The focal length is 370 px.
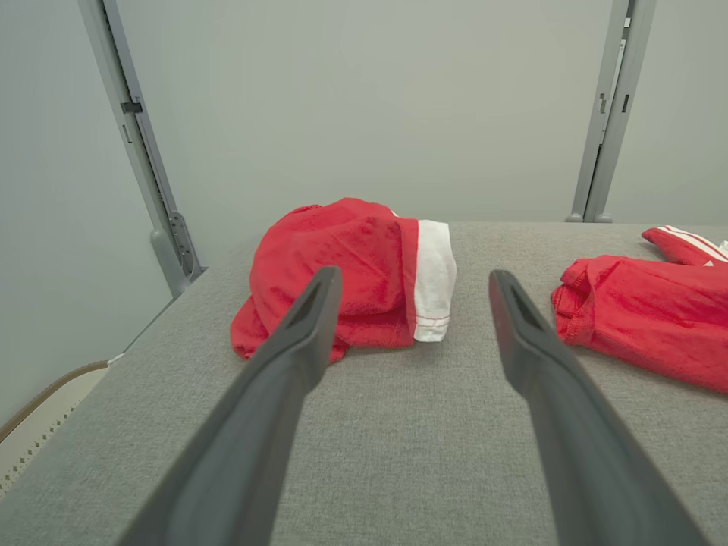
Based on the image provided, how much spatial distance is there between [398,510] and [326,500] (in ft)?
0.133

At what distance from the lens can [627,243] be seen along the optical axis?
409mm

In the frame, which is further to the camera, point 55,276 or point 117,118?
point 117,118

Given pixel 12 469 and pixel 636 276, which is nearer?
pixel 636 276

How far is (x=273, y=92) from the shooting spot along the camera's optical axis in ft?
2.559

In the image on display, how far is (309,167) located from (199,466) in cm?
84.2

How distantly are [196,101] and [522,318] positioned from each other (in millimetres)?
909

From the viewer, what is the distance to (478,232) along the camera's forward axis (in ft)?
1.520

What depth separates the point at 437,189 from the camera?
83.4cm

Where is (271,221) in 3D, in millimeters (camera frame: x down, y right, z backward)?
(-125, -224, -930)

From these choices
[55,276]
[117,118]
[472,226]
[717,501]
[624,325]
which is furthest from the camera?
[117,118]

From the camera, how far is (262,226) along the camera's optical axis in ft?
3.071

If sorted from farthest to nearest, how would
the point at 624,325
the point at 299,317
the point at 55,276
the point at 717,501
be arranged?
the point at 55,276, the point at 624,325, the point at 717,501, the point at 299,317

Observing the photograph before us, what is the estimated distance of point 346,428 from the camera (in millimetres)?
244

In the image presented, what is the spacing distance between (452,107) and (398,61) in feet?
0.461

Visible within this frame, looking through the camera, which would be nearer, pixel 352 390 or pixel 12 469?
pixel 352 390

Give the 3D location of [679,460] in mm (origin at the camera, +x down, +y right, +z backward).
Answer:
(112, 187, -198)

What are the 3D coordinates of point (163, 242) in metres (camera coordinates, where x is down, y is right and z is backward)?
(-0.066, -0.423, -0.826)

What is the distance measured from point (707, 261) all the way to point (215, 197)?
928mm

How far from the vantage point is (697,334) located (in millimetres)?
231

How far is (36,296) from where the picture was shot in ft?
1.900

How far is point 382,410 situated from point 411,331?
0.056m

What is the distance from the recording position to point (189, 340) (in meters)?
0.341
